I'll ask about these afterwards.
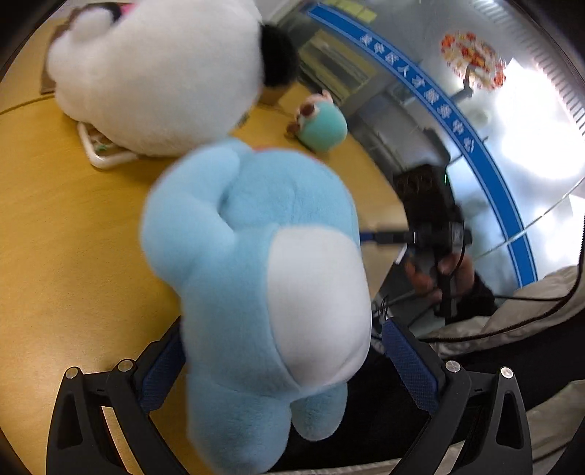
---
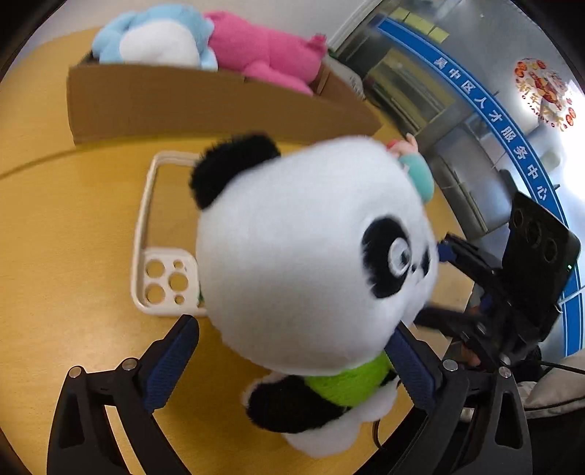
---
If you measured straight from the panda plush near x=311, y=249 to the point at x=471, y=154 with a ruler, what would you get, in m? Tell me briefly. Close to 0.931 meters.
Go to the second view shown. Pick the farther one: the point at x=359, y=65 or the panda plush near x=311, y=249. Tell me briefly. It would be the point at x=359, y=65.
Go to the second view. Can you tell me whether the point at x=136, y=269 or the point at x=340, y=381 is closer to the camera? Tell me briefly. The point at x=340, y=381 is closest.
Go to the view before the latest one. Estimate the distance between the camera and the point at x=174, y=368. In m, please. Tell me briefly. 0.081 meters, roughly.
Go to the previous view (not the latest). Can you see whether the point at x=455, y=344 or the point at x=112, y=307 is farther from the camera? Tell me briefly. The point at x=455, y=344 sits farther back.
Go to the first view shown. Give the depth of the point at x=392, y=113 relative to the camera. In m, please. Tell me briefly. 0.720 meters from the camera.
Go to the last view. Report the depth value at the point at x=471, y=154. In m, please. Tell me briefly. About 0.587 meters from the camera.
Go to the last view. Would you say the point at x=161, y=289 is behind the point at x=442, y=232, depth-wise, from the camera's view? no
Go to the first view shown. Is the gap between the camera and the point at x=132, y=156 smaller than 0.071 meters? no
